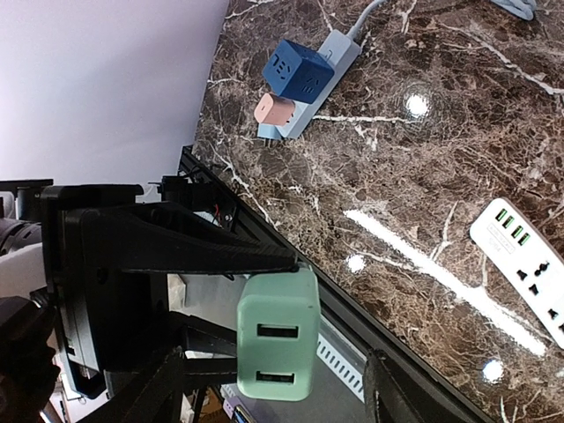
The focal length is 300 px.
(1) right shift needed to reach the white power strip located at 527,260?
Solution: yes
(2) How far in front of the end effector tip, along its axis, is the white power strip located at 527,260? No need to be exact.
Solution: Roughly 10 cm ahead of the tips.
(3) Quick one: gripper-relative move to the blue cube located at 296,72, all three components? No need to be exact.
Solution: Approximately 3 cm to the right, 9 cm up and 31 cm forward.
